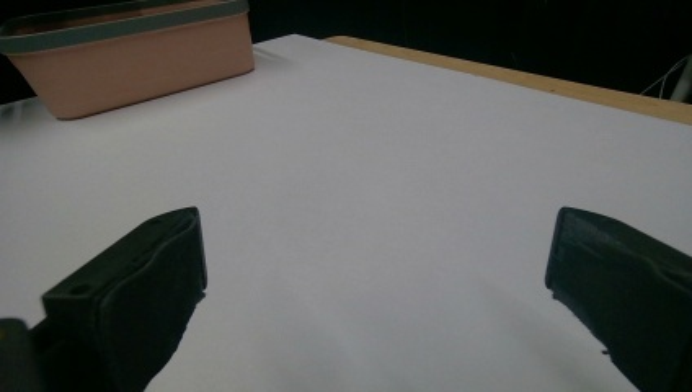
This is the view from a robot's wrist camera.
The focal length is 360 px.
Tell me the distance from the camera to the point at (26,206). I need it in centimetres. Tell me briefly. Estimated at 26 cm.
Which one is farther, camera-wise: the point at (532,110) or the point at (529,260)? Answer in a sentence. I think the point at (532,110).
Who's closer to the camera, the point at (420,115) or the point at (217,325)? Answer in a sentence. The point at (217,325) is nearer.
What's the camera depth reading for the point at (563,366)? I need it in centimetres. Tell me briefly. About 13 cm from the camera.
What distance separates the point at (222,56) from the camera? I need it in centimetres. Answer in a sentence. It's 45 cm away.
